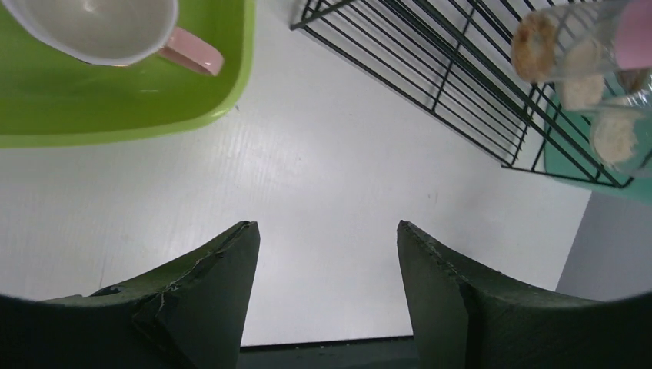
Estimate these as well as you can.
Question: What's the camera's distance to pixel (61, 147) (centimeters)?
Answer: 27.8 cm.

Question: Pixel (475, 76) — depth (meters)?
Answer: 0.473 m.

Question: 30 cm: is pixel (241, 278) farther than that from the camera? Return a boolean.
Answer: False

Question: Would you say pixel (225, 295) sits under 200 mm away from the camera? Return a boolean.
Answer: True

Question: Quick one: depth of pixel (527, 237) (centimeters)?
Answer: 65.6 cm.

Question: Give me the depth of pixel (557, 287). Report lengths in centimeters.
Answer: 78.7 cm.

